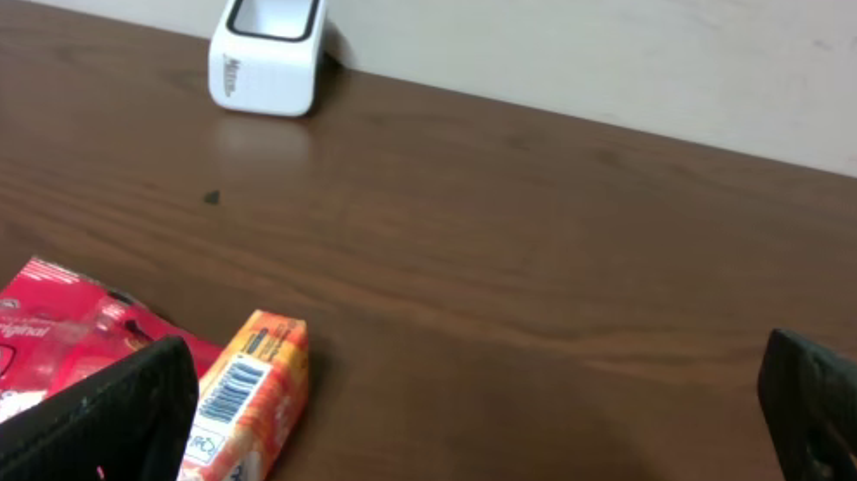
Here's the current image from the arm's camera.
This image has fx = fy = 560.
The gripper is over the package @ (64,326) and must go to the small orange-edged packet @ (257,378). Which way across the image should it move, right or left?
1: right
2: left
1
If the package were pushed toward the left edge of the photo, would it get horizontally farther from the small orange-edged packet @ (257,378)?
1: yes
2: no
1
